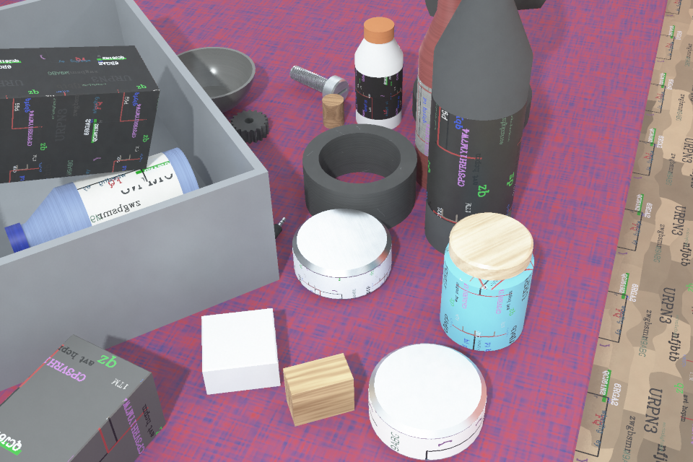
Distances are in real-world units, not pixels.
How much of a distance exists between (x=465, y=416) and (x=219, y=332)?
20.1 cm

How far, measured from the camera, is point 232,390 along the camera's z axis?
669 millimetres

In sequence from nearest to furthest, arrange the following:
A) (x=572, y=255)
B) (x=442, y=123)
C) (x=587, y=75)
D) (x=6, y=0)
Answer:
1. (x=442, y=123)
2. (x=572, y=255)
3. (x=587, y=75)
4. (x=6, y=0)

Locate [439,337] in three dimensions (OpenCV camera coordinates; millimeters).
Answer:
(76, 86, 706)

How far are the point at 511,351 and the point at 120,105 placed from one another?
36.9 cm

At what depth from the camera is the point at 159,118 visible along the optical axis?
0.935m

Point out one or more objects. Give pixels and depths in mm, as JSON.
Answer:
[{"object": "jar", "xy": [486, 281], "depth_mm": 640}]

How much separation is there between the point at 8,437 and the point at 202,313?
201 mm

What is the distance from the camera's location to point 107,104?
693mm

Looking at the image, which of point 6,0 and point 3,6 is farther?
point 6,0

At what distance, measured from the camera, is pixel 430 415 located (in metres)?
0.609

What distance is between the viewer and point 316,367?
63.7 cm

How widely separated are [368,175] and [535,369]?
10.76 inches

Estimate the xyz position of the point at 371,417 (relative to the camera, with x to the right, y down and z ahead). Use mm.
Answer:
(18, 136, 635)

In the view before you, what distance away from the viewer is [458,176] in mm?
711

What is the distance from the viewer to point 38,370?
0.610 metres

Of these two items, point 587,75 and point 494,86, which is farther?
point 587,75

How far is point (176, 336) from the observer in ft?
2.340
